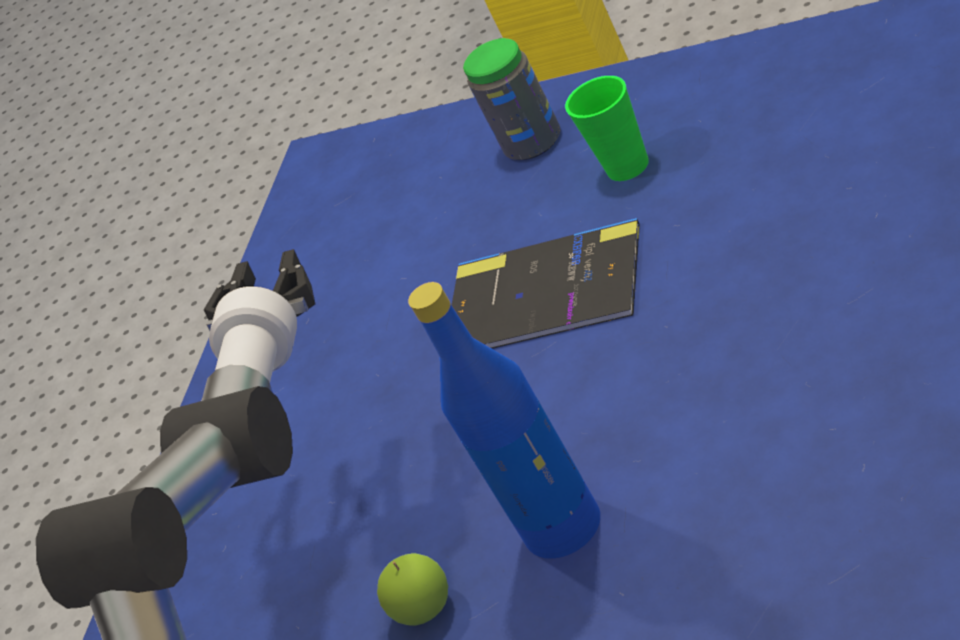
Prompt: Which of the jar at x=511, y=99 and the bottle at x=507, y=434 is at the greater distance from the camera?
1) the bottle 2) the jar
Response: 2)

Prompt: Which of the surface at x=39, y=551 and the cup at x=609, y=126 is at the greater distance from the camera?
1) the surface at x=39, y=551 2) the cup at x=609, y=126
Response: 2)

Prompt: Which of the book at x=549, y=286 and the surface at x=86, y=195 is at the greater distance from the camera?
1) the surface at x=86, y=195 2) the book at x=549, y=286
Response: 1)

Prompt: Which of the surface at x=179, y=608 and the surface at x=531, y=80 is at the greater distance from the camera?
1) the surface at x=179, y=608 2) the surface at x=531, y=80
Response: 2)

Prompt: depth from camera for the surface at x=191, y=532
1) 97 cm 2) 181 cm 3) 52 cm 4) 28 cm
Response: 2)

Prompt: What's the range from the camera to the surface at x=554, y=242?
1) 274 cm 2) 189 cm
Response: 2)

